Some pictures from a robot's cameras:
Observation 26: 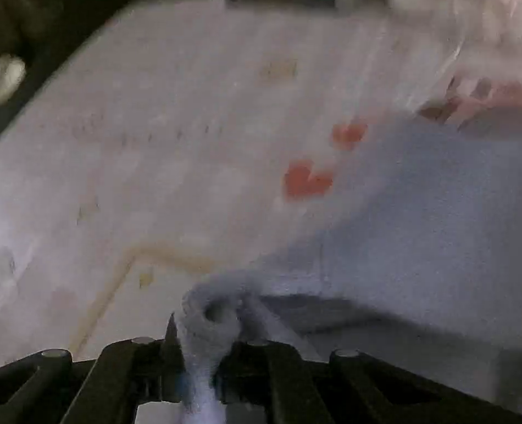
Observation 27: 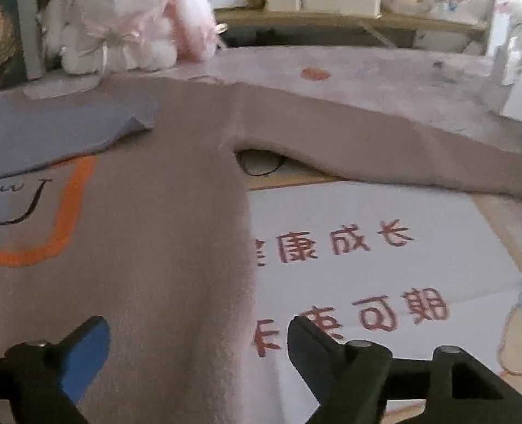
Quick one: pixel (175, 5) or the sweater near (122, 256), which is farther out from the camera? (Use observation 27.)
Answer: Pixel (175, 5), it's more distant.
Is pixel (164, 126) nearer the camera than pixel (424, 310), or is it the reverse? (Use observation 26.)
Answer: Pixel (424, 310).
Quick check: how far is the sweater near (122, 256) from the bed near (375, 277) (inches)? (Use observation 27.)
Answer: About 6.4 inches apart.
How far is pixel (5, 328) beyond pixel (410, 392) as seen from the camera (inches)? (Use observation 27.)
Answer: It's 4.7 inches deeper.
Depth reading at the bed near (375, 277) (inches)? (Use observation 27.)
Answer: About 10.1 inches from the camera.
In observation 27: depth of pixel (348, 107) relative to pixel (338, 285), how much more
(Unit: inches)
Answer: I'd say 6.3 inches.
